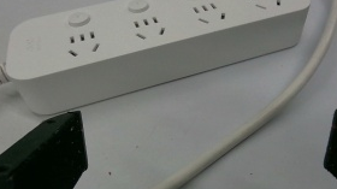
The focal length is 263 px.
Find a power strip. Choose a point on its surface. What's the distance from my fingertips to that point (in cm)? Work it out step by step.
Where the fingertips would meet: at (202, 128), depth ~ 11.2 cm
Power strip: at (159, 35), depth ~ 16.3 cm
Ahead = object depth - fingertip depth = 16.3 - 11.2 = 5.1 cm
Right of the fingertips ~ -2.3 cm
Down from the fingertips ~ -5.5 cm
Distance = sqrt(ahead**2 + right**2 + down**2) = sqrt(5.1**2 + (-2.3)**2 + (-5.5)**2) = 7.8 cm
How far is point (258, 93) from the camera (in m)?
0.170
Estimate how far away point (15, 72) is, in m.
0.147
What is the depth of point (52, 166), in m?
0.074
